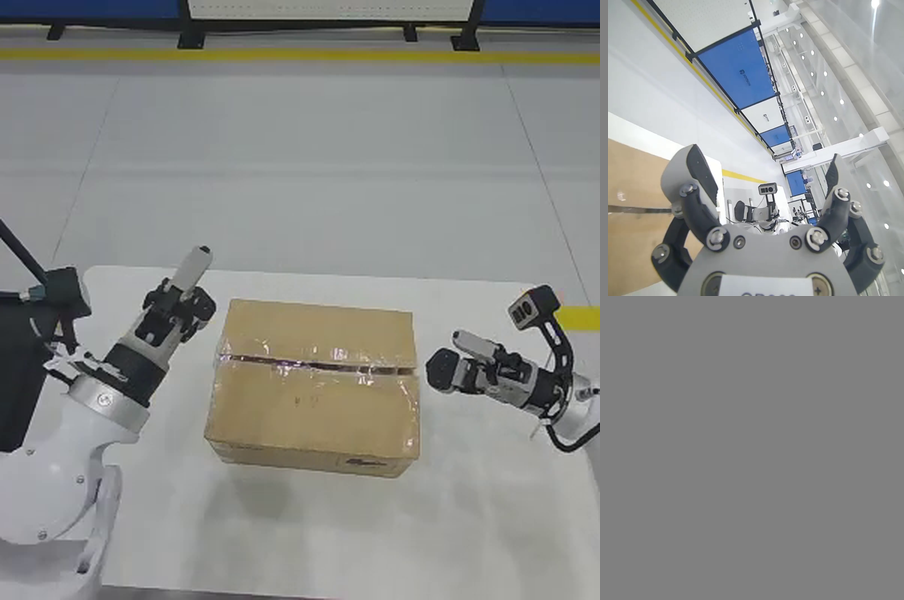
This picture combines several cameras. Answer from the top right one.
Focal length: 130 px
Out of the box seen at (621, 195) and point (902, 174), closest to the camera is the box seen at (621, 195).
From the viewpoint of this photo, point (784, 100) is 22.8 feet away.
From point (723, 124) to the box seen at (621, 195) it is 7.9 feet.
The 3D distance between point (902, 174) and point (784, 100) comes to 19.0 feet.
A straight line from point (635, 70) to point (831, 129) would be 24.1 feet long.
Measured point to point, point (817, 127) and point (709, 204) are 25.2 feet apart.
